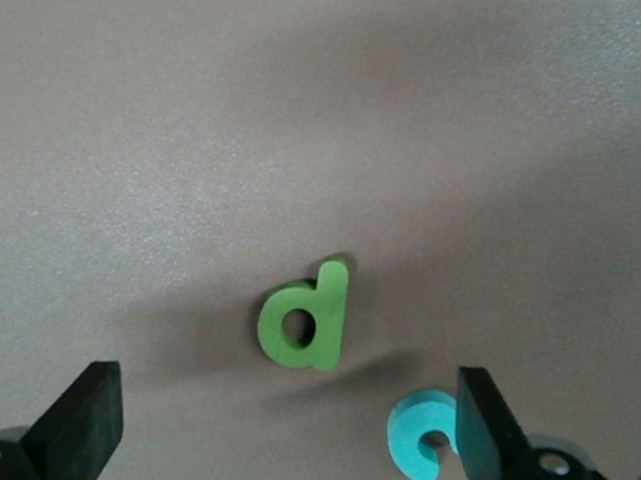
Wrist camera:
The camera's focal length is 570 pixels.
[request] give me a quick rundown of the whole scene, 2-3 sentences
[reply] A plain greyish surface fills the view, with soft shadows and a bit of glare on it. A green piece shaped like a lowercase d lies near the middle, and a curved light blue piece is partly hidden behind the right gripper finger. Two black gripper fingers come in from the bottom corners.
[request] Along the line the hand is pointing, how far ahead of the fingertips does the green letter @ <305, 317> lie? Tell me briefly.
[reply] Roughly 0.008 m.
[request] Looking through the gripper camera, what's the vertical distance between the gripper's aim line and the green letter @ <305, 317>? Tell me briefly.
[reply] About 0.020 m up.
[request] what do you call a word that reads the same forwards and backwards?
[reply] It's called a palindrome.
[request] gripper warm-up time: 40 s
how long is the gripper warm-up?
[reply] The gripper warm-up is 40 s.
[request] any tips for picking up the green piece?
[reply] Line the fingers up on either side of it and close gently, keeping the tips low since it lies flat on the surface.
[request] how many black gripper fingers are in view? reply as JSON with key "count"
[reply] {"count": 2}
